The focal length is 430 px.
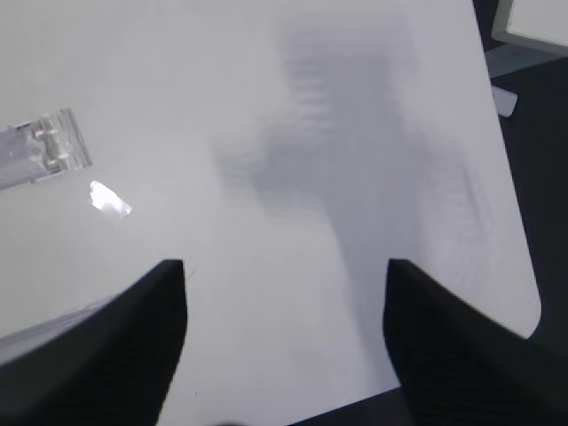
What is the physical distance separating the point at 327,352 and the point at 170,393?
0.376ft

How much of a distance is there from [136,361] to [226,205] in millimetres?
208

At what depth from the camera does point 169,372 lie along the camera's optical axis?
10.7 cm

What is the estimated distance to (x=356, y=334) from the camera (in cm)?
31.3

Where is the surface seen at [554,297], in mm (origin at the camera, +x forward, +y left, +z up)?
(1169, -716, -264)

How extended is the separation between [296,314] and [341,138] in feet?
0.418

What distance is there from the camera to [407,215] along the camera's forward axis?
0.995 feet

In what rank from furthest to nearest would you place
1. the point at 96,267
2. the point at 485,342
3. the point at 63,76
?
1. the point at 96,267
2. the point at 63,76
3. the point at 485,342

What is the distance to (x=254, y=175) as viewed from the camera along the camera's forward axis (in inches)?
11.40

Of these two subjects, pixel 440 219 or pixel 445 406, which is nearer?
pixel 445 406

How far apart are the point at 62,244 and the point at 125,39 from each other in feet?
0.450

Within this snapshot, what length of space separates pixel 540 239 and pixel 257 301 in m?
1.083

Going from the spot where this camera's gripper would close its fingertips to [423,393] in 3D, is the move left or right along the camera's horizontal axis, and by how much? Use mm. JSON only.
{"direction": "right", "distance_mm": 30}

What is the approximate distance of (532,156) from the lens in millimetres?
1105

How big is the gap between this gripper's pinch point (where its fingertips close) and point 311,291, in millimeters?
189

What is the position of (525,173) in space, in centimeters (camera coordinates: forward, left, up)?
(111.0, -60.8, 6.5)

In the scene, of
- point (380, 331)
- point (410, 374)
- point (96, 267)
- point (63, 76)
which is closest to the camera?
point (410, 374)

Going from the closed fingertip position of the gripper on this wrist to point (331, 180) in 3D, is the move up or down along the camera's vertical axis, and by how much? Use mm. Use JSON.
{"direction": "up", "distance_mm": 38}

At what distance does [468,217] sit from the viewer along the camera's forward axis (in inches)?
12.09

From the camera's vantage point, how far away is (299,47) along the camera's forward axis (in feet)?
0.913

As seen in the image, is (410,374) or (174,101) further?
(174,101)

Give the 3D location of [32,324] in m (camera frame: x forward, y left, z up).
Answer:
(0.291, 0.169, -0.083)

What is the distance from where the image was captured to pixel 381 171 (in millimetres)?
297

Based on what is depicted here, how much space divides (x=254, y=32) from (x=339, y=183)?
11.2 cm

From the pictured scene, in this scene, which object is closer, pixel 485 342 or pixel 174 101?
pixel 485 342

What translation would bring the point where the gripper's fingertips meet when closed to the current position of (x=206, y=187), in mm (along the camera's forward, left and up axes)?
(165, 53, 33)

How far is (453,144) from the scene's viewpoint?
0.976 feet
